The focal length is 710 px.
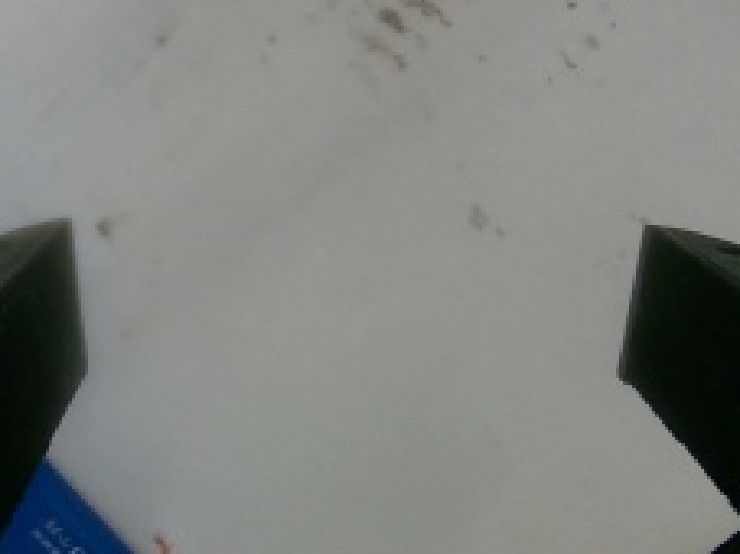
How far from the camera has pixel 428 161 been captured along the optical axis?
0.873ft

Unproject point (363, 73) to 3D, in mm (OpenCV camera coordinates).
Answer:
(-3, -75, 259)

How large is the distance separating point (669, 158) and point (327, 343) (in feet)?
0.47

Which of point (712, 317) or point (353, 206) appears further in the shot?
point (353, 206)

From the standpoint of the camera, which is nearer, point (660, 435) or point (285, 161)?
point (285, 161)

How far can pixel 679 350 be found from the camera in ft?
0.32

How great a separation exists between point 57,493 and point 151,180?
129 mm

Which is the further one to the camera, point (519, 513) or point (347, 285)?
point (519, 513)

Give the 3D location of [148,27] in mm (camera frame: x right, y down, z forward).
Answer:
(-83, -94, 252)

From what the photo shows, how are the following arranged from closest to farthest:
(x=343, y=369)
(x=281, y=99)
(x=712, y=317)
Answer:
(x=712, y=317) → (x=281, y=99) → (x=343, y=369)

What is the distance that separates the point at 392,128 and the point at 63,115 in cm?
12.6

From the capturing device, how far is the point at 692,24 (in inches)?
10.30

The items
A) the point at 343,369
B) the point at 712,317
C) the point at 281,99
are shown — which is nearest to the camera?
the point at 712,317

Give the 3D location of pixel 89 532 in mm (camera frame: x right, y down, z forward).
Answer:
(-111, 101, 271)

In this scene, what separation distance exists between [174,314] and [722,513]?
22.7 cm

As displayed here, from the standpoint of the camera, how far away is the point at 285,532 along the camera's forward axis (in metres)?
0.29

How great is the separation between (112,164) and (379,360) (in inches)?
5.05

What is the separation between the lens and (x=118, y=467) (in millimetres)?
282

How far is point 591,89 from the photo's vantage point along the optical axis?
26.4 cm

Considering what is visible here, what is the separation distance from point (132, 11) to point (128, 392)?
0.15 m

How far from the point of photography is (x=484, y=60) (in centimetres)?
26.0

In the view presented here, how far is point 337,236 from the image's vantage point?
0.884ft

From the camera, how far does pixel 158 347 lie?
27.4 centimetres
